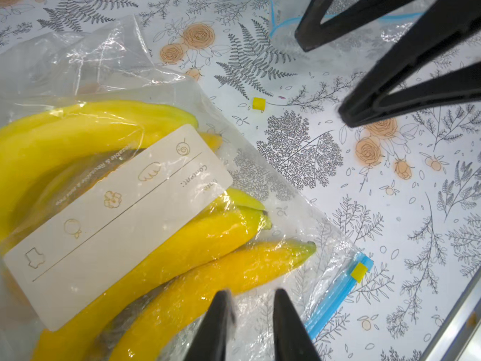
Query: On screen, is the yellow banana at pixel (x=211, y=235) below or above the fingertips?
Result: above
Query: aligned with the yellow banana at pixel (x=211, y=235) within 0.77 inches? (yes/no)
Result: no
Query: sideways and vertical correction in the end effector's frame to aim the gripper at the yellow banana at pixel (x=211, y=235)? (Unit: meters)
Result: 0.024 meters to the left, 0.026 meters down
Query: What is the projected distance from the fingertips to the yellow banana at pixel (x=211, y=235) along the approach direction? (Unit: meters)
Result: ~0.064 meters
